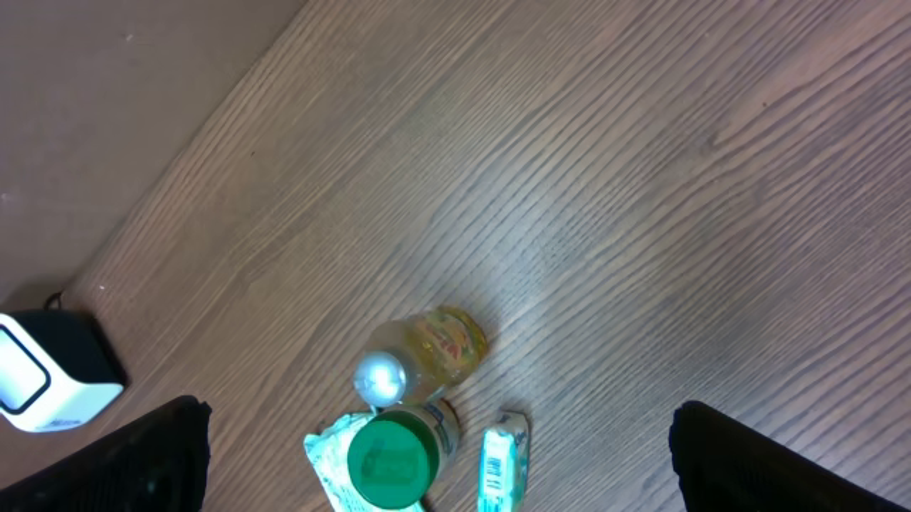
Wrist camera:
In the approach direction, what's the distance between the fingertips and the green packet at column 504, row 448?
[A] 37 centimeters
[B] 74 centimeters
[C] 9 centimeters
[D] 18 centimeters
D
Does the green packet at column 504, row 448 lie left or right of the jaws?
[A] right
[B] left
A
I'd like to know the vertical offset, gripper frame, from my fingers' line to the green packet at column 504, row 448.
[A] 20 centimeters up
[B] 20 centimeters down
B
